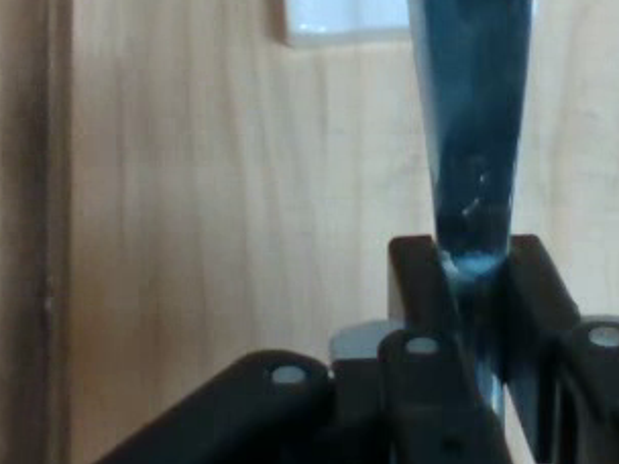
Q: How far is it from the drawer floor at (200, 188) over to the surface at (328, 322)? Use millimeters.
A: Around 56 millimeters
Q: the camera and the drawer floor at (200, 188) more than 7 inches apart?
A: Yep
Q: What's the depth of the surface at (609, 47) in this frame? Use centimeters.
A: Around 36.3 centimeters
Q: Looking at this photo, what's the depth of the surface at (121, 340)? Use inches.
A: Around 14.5 inches
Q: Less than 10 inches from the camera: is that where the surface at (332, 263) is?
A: Nope
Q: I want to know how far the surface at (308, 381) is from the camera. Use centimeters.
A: Around 14.4 centimeters
